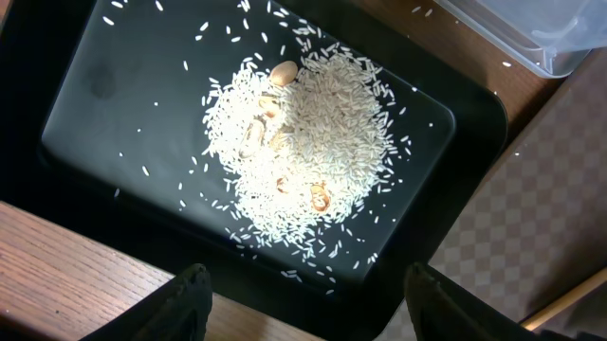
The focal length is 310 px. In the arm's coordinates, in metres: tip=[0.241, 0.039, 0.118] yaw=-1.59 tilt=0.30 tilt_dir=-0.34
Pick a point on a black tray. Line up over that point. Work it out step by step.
Black tray: pixel (64, 193)
Spot straight below the gripper: (287, 187)
Offset right in the image ≈ -0.146 m
Offset up in the image ≈ -0.002 m
Image right, in the arm's axes = (cos(yaw), sin(yaw)) = (cos(-1.59), sin(-1.59)) = (-0.019, -1.000)
Image up, in the arm's axes = (-sin(yaw), cos(yaw)) = (1.000, -0.019)
Move = offset right × image right + offset up × image up = -0.146 × (-0.019, -1.000) + (-0.002) × (1.000, -0.019) = (0.001, 0.146) m
Target = tip + move = (0.241, 0.039) + (0.001, 0.146) = (0.242, 0.185) m
Distance to move = √(0.001² + 0.146²) = 0.146 m
Already lined up (within 0.02 m)? 0.146 ≥ 0.02, so no
